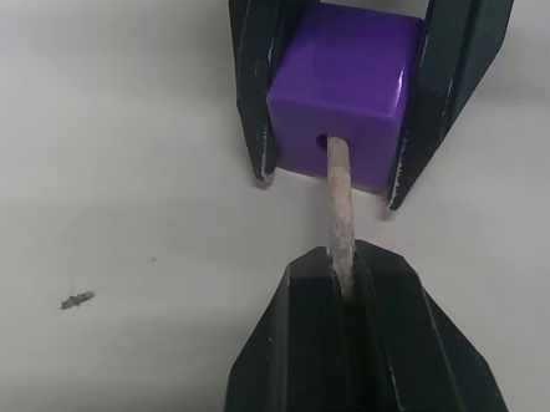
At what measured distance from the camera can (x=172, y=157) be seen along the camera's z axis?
131mm

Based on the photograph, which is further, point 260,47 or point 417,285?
point 260,47

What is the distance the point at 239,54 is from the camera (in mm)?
109

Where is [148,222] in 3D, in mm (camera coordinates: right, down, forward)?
(-31, 4, 122)

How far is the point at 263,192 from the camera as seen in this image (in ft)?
0.406

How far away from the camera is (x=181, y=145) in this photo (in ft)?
0.434

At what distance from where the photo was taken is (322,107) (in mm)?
102

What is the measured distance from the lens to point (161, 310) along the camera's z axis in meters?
0.111

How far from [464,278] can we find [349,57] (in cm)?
5.6

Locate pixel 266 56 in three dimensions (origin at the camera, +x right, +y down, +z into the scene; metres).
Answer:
(-0.002, -0.032, 0.106)

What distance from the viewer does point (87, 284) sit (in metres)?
0.115

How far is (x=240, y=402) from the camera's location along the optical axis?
6.1 centimetres

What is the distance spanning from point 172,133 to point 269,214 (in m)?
0.036

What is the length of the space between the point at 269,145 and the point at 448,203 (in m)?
0.047

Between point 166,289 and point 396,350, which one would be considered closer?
point 396,350

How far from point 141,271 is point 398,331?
0.230ft

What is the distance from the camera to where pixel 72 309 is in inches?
4.44

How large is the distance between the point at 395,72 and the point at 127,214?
72 mm

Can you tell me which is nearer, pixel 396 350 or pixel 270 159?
pixel 396 350

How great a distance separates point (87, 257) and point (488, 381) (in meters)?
0.093

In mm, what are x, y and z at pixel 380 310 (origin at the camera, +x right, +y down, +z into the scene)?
(15, 15, 68)
